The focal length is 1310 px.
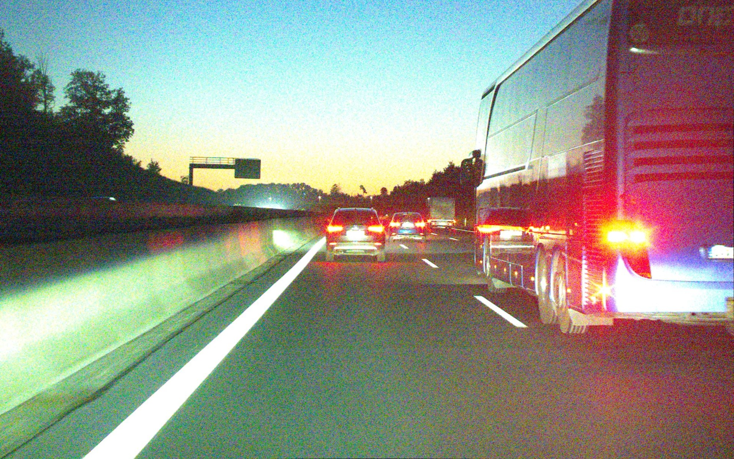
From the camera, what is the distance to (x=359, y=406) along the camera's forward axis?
10.0 meters

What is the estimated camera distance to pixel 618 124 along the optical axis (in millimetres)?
13108

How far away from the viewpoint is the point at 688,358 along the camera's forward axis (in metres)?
13.3

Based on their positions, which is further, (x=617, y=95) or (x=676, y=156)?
(x=617, y=95)

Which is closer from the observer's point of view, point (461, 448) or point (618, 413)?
point (461, 448)

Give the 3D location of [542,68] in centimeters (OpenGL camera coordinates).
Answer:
(256, 224, -1892)

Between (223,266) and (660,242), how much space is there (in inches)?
576

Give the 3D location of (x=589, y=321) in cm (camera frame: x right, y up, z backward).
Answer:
(258, -111, -1505)

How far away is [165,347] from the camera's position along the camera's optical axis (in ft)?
46.6

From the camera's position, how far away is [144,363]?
12916 millimetres

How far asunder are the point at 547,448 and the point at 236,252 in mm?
20384

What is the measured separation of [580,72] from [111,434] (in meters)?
8.68

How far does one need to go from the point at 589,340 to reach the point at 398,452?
7.32m

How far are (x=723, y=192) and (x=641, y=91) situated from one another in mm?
1171

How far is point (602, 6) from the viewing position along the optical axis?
14.5 metres

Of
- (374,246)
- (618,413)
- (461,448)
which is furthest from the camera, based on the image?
(374,246)

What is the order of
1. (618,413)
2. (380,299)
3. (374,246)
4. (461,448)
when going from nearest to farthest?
1. (461,448)
2. (618,413)
3. (380,299)
4. (374,246)

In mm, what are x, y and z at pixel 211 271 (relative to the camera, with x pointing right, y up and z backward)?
(-2743, -830, -23484)

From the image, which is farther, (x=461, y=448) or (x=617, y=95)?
(x=617, y=95)

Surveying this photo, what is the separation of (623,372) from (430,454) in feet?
14.9

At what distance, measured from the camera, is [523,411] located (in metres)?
9.87

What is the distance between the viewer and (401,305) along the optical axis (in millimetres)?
20186

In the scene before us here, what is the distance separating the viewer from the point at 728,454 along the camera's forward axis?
8183 millimetres
